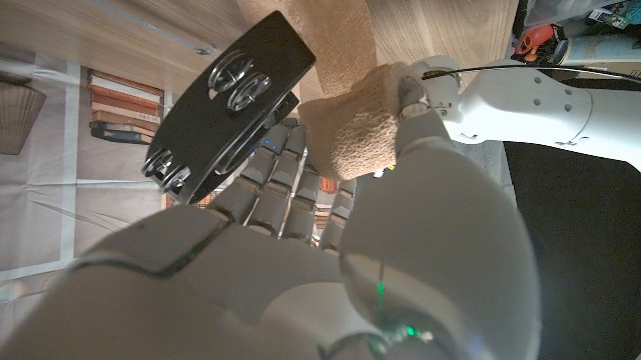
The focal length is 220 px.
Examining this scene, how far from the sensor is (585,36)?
1127 mm

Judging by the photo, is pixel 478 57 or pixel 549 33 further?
pixel 549 33

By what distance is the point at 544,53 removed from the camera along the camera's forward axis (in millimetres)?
1261

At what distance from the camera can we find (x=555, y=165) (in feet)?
4.51

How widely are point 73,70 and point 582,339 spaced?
7.069 ft

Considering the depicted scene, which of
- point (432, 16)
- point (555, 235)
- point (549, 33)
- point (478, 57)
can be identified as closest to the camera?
point (432, 16)

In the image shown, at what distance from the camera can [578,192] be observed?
1316 mm

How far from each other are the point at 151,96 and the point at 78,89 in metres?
0.13

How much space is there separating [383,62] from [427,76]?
7.92 inches

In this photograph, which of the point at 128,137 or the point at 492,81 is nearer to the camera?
the point at 492,81

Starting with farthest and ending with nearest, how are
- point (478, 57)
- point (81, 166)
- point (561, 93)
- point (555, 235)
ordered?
1. point (555, 235)
2. point (81, 166)
3. point (478, 57)
4. point (561, 93)

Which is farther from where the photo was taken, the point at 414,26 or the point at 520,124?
the point at 414,26

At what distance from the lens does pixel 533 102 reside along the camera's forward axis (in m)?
0.24

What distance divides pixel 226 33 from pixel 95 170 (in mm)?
426

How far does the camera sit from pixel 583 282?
1227 millimetres

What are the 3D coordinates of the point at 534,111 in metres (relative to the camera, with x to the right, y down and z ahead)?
(0.221, -0.074, 0.234)

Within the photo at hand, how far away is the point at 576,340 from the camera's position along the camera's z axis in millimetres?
1130

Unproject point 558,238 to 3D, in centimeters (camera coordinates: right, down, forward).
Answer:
(137.7, 27.7, 131.1)

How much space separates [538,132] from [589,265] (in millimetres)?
1650

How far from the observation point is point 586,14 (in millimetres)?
1066

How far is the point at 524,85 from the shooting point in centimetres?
23.8

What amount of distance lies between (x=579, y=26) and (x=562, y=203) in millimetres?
875

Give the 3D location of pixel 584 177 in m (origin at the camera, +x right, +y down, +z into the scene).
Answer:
(1.529, -0.055, 1.310)
